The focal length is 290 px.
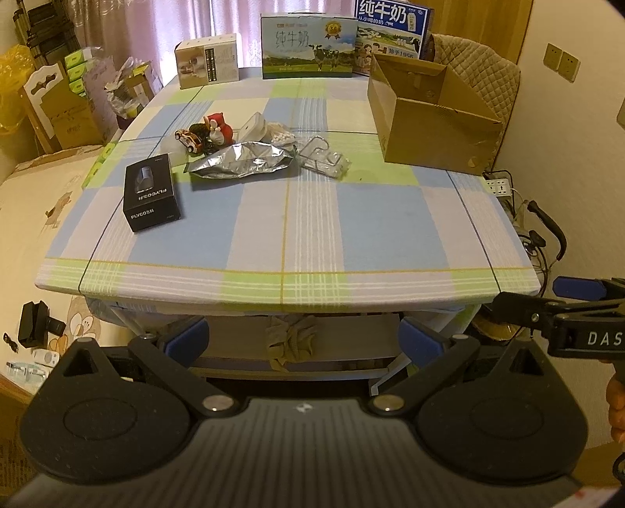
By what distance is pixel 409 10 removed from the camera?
566mm

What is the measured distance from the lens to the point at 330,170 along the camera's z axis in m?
0.470

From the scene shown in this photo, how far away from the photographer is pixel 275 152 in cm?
44.6

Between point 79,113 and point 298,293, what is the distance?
4.437 ft

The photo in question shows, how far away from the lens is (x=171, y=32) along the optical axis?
4.128 feet

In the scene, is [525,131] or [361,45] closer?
[361,45]

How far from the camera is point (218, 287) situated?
13.04 inches

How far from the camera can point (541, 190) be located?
29.85 inches

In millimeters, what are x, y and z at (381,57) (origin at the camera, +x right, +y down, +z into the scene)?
(197, -487, 608)

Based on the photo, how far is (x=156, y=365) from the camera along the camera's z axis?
2.84 inches

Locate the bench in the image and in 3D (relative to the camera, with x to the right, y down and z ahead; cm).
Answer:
(351, 235), at (6.4, -1.8, 38.6)

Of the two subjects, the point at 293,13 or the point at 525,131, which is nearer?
the point at 293,13

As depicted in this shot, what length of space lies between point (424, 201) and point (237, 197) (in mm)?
295

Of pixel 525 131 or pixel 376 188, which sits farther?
pixel 525 131

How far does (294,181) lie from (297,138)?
0.405 feet

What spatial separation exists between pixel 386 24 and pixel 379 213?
25.63 inches

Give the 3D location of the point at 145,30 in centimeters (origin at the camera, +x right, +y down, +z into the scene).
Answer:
(-96.3, -132.4, 119.9)

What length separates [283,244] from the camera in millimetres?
374
